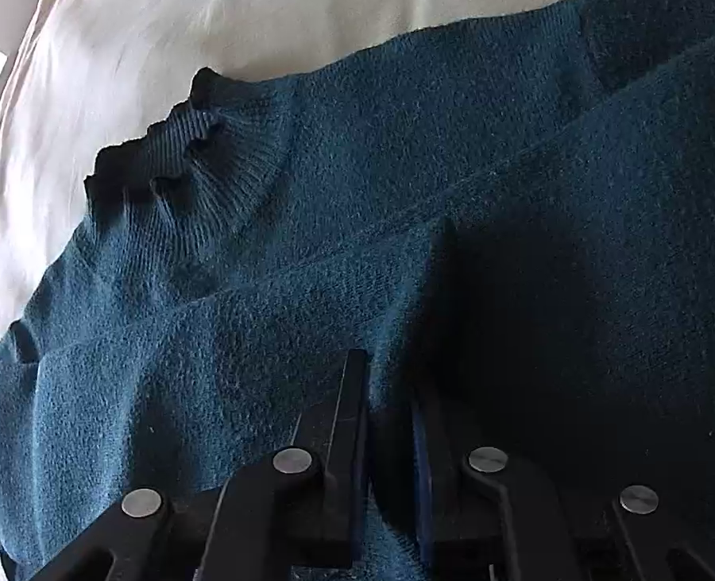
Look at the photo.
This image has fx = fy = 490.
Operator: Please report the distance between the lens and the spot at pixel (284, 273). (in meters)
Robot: 0.161
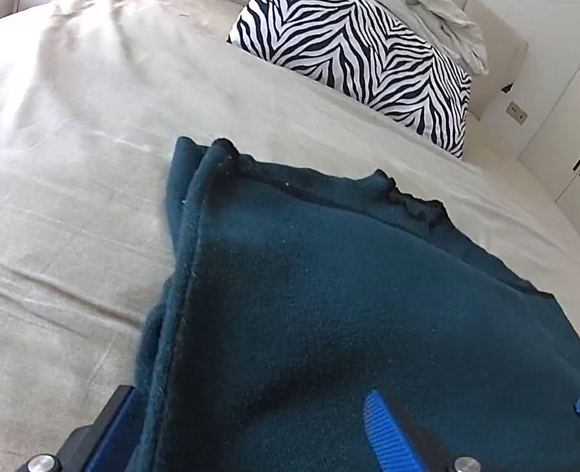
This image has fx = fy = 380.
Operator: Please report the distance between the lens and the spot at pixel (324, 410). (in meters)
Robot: 0.172
